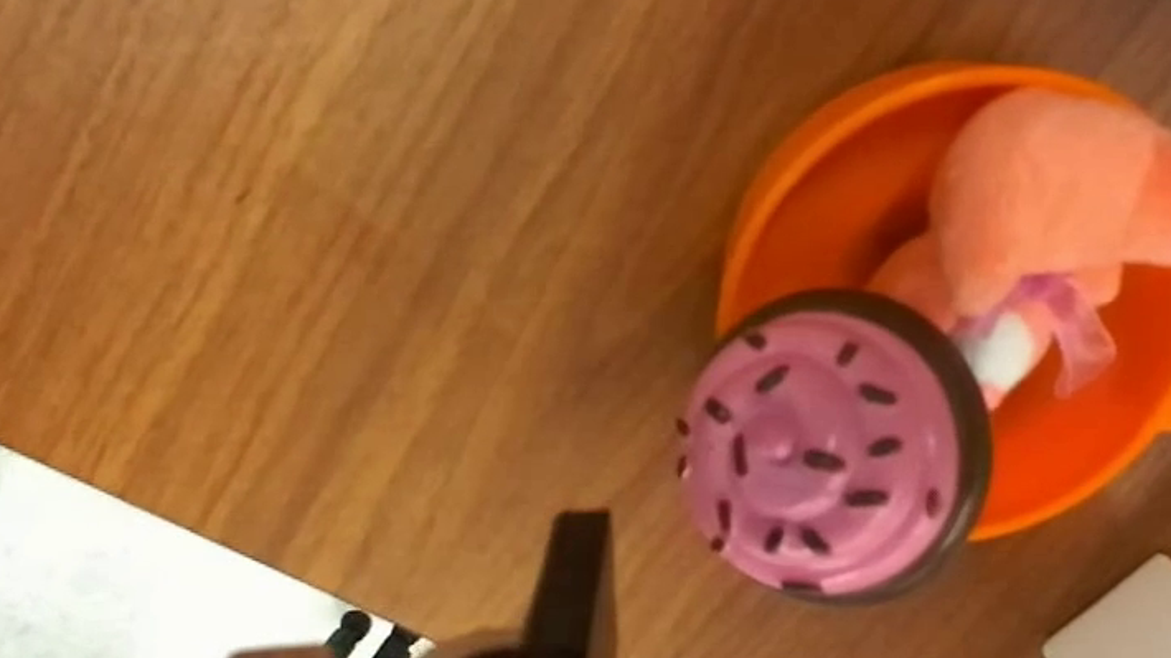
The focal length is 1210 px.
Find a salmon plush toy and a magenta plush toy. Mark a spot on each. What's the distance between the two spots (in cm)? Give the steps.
Salmon plush toy: at (1048, 198), depth ~ 18.1 cm
Magenta plush toy: at (813, 446), depth ~ 17.4 cm
Difference across the image ~ 5.1 cm
Depth difference = 18.1 - 17.4 = 0.7 cm
Total distance = sqrt(difference across the image**2 + depth difference**2) = sqrt(5.1**2 + 0.7**2) = 5.1 cm
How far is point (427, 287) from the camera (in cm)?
22.7
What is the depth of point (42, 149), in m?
0.210
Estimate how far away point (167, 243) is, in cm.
21.9
